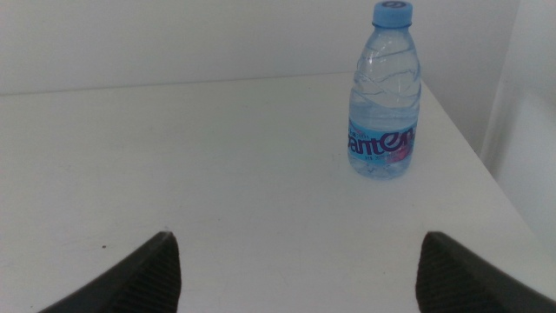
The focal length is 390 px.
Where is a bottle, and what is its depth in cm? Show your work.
Pixel: (385, 96)
Opposite edges: (353, 87), (419, 92)
Apparent span = √((419 − 353)² + (92 − 87)²) = 66 px
True span ≈ 6.1 cm
Distance = focal length × true span ÷ apparent span = 390 × 6.1 ÷ 66 = 36.0 cm
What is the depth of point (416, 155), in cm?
44.1
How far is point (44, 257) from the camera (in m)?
0.344
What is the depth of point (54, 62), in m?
0.619
